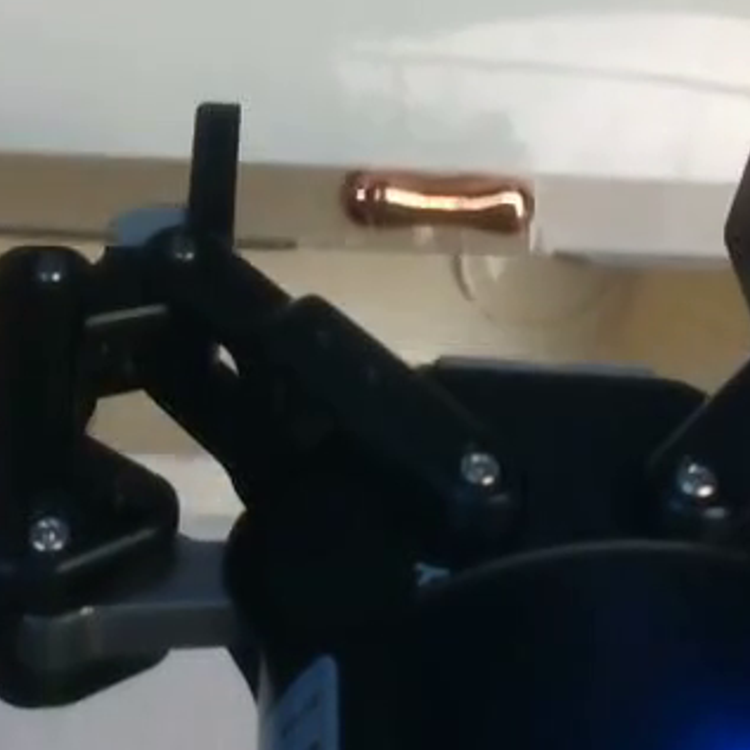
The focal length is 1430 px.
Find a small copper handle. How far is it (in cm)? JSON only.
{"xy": [493, 204], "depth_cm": 33.3}
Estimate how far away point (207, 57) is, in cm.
31.9
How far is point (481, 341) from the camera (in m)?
0.610
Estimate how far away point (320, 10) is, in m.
0.320
